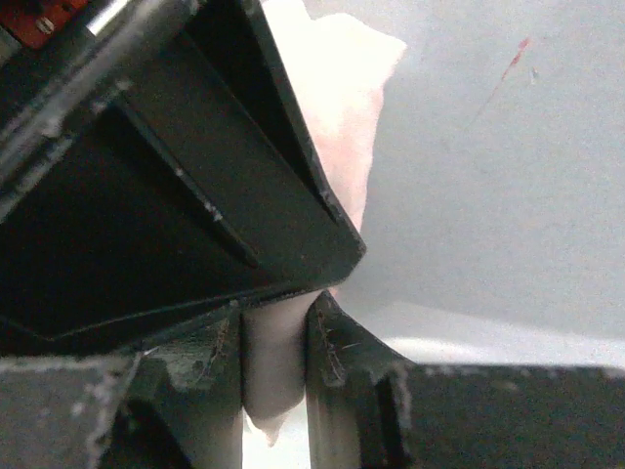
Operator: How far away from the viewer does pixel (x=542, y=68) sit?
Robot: I'd estimate 9.5 centimeters.
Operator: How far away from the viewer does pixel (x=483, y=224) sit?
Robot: I'd estimate 11.5 centimeters.
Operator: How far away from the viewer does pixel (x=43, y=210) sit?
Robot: I'd estimate 5.8 centimeters.
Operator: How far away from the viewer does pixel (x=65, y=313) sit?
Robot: I'd estimate 6.7 centimeters.
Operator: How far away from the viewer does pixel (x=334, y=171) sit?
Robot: I'd estimate 10.3 centimeters.
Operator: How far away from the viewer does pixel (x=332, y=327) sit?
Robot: I'd estimate 9.1 centimeters.
